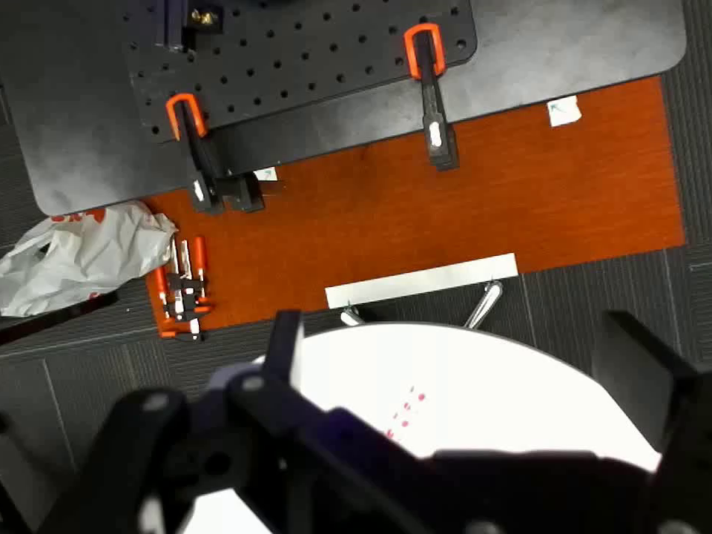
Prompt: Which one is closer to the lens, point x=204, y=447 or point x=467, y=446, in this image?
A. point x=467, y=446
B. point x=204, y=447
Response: B

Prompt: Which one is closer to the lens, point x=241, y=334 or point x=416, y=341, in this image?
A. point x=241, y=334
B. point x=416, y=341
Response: B

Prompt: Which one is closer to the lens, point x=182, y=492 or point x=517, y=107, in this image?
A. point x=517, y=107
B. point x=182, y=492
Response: B

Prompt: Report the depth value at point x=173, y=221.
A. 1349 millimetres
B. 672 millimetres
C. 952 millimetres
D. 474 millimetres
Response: A

